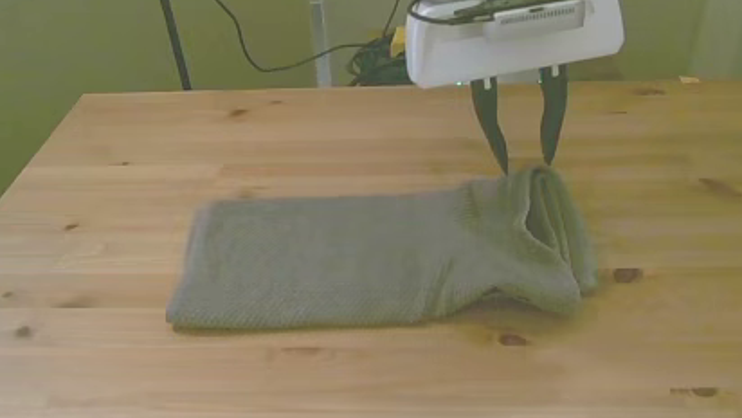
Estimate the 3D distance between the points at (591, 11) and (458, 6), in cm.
12.6
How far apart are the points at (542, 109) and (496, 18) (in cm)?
9.9
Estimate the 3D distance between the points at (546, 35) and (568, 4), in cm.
3.3
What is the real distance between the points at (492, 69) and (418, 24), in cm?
8.1
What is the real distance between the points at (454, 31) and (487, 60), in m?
0.039
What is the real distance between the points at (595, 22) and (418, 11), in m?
0.164
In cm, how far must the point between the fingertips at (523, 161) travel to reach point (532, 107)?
5.3
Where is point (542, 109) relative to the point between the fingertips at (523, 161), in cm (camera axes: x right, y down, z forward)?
1.4, -4.9, -2.4
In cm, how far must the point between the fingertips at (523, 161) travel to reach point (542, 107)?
5.8
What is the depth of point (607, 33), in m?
0.642
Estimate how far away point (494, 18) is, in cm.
62.5
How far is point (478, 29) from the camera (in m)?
0.625
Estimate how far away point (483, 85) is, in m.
0.645
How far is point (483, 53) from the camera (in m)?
0.629
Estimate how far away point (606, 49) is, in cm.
64.7
